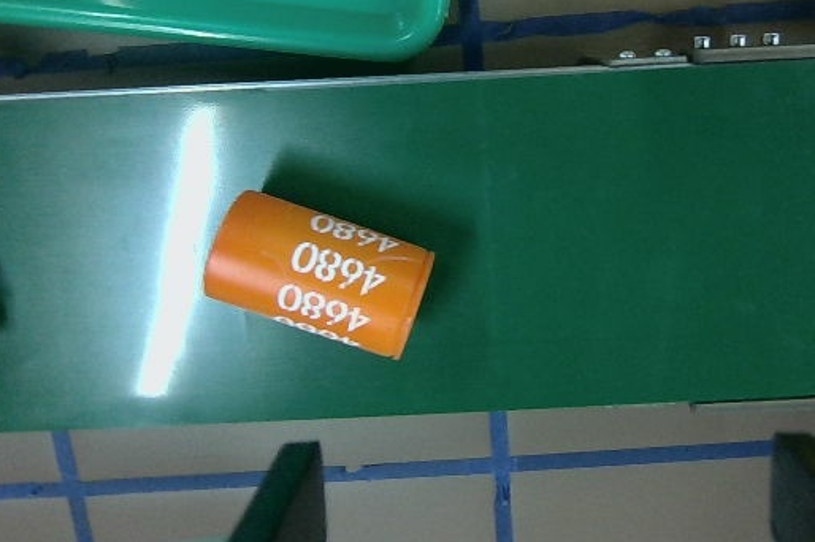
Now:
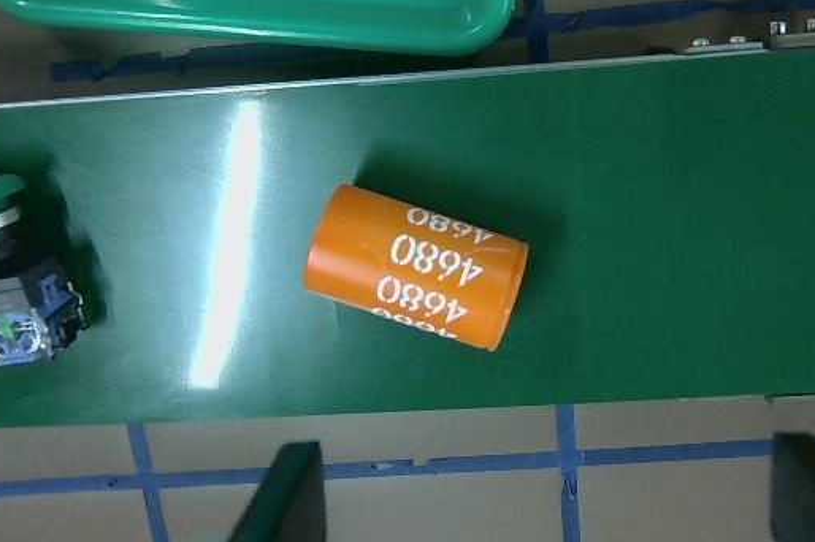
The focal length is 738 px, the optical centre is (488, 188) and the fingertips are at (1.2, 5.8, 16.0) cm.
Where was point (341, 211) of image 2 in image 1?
[243, 218]
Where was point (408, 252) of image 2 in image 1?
[309, 260]
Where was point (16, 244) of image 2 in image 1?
out of view
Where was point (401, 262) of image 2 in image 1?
[303, 270]
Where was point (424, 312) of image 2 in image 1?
[326, 321]
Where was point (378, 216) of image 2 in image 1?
[280, 223]
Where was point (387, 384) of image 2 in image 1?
[298, 392]
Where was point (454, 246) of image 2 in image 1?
[357, 254]
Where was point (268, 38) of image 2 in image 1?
[197, 39]
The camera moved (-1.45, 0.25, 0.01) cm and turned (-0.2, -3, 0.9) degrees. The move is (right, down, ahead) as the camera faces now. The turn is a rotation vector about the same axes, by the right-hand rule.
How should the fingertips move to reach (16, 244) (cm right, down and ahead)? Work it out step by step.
In image 1: out of view, so can't triangulate
Depth ~ 30.9 cm
Right of the camera = (x - centre x) * depth / focal length = (16 - 488) * 30.9 / 738 = -19.8 cm
Down from the camera = (y - centre y) * depth / focal length = (244 - 188) * 30.9 / 738 = 2.3 cm
Offset = (right, down, depth) - fingertips = (-19.8, 2.3, 30.9) - (1.2, 5.8, 16.0) = (-21.0, -3.5, 14.9) cm
Would the fingertips close on that exact spot? no
